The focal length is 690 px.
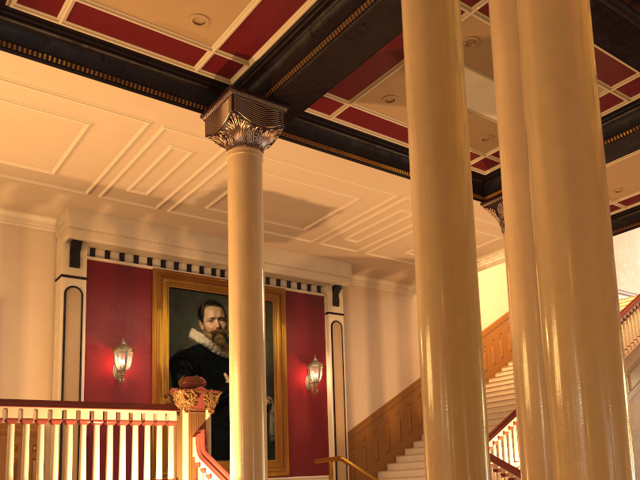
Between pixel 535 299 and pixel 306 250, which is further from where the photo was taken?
pixel 306 250

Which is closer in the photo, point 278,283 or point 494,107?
point 494,107

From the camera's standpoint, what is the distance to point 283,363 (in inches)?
489

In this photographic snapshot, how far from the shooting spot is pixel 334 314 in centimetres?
1337

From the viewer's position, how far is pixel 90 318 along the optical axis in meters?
10.8

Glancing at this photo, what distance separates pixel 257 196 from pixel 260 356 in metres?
1.61

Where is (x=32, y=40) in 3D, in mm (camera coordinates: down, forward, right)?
(-1697, 6720, -2544)

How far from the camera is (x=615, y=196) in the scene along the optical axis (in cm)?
1068

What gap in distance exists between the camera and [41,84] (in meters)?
7.83

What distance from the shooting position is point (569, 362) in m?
2.91

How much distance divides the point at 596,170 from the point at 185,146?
6669mm

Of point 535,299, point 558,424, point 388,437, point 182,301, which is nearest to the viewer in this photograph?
point 558,424

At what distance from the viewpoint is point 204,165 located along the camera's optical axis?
9.58 meters

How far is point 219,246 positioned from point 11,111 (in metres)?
4.37

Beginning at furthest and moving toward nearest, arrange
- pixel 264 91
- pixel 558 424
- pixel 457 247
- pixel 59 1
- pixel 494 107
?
pixel 494 107 → pixel 264 91 → pixel 59 1 → pixel 457 247 → pixel 558 424

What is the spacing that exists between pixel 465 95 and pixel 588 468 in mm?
2319

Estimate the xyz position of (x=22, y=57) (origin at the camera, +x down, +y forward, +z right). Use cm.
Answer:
(-155, 667, -262)

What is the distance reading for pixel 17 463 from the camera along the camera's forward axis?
31.7 ft

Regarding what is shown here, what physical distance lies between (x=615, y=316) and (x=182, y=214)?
8.83 meters

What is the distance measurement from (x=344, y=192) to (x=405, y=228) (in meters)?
1.82

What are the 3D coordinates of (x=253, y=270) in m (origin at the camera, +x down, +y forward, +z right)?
(0.30, 6.79, -0.64)

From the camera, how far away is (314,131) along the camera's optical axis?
27.4 feet

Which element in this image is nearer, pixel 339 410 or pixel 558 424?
pixel 558 424
